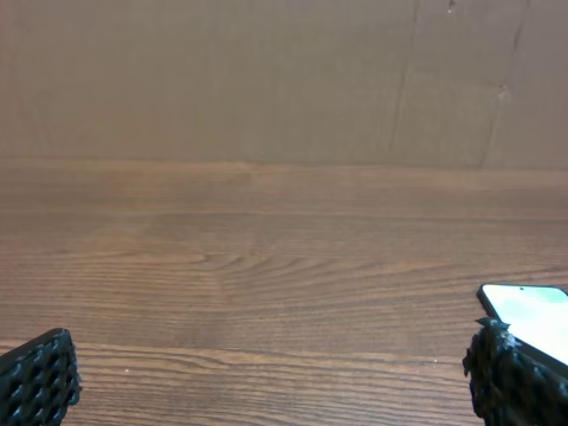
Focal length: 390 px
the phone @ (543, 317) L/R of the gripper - right
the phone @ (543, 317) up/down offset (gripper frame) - down by 5.5 inches
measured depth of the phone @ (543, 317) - 12.2 inches
